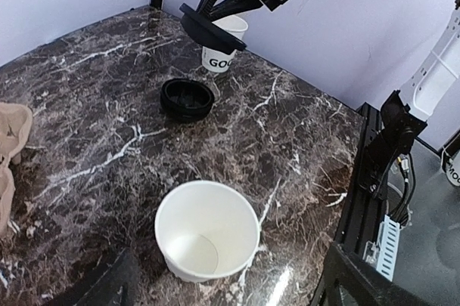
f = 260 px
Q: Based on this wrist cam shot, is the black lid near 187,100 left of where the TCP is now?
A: Yep
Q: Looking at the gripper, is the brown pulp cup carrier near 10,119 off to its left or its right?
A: Left
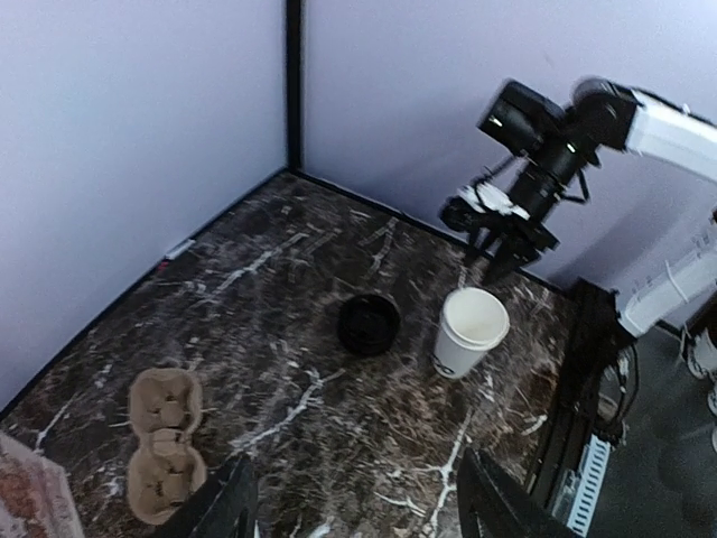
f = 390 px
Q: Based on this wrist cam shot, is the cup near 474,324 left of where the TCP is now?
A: Nope
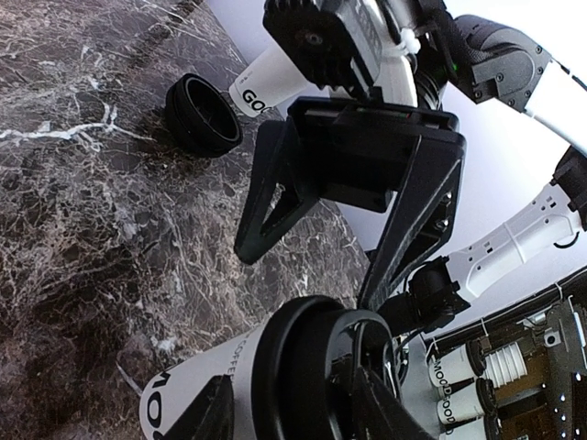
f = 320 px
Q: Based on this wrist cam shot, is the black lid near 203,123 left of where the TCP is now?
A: Yep
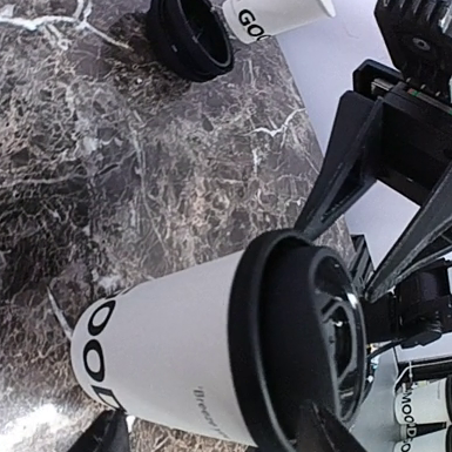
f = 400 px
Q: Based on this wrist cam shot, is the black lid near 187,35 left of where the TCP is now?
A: Yep
